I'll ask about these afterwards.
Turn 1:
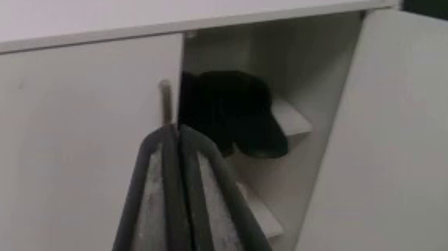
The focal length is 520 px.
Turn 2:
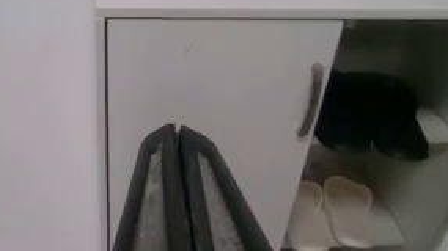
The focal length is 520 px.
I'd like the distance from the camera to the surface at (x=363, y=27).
Looks like 809 mm.
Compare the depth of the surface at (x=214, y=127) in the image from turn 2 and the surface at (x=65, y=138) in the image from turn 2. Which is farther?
The surface at (x=65, y=138) in the image from turn 2 lies farther out.
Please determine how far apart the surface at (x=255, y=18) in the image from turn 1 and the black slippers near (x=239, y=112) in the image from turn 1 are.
About 214 mm, straight-line.
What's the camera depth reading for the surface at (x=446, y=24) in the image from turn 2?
737 mm or so.
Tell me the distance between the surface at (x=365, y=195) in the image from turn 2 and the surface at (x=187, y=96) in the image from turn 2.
Best guess: 445 mm.
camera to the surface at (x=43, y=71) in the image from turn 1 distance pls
About 405 mm.
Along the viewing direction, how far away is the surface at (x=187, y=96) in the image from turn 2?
Looks like 513 mm.
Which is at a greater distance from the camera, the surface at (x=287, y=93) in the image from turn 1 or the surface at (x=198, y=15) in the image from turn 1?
I'd go with the surface at (x=287, y=93) in the image from turn 1.
